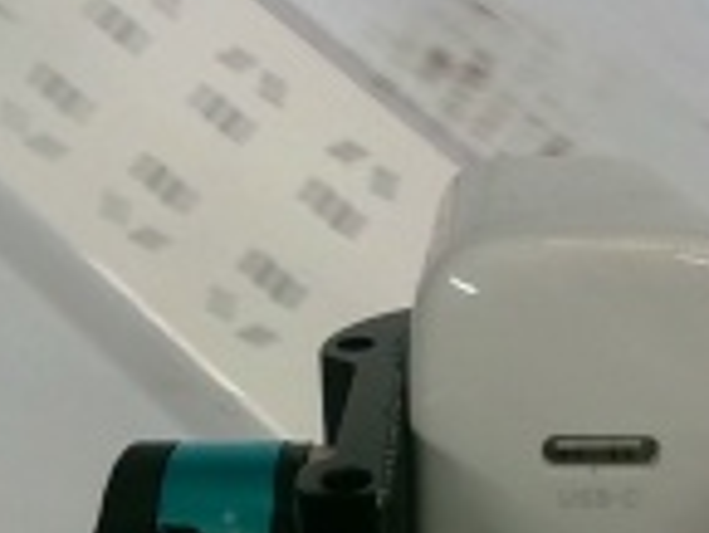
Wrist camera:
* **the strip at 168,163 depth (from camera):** 301 mm
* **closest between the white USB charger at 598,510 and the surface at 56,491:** The white USB charger at 598,510
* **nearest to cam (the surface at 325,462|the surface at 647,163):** The surface at 325,462
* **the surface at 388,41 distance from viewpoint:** 323 mm
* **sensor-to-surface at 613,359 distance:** 84 mm
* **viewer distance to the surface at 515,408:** 86 mm
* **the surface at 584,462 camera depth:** 86 mm
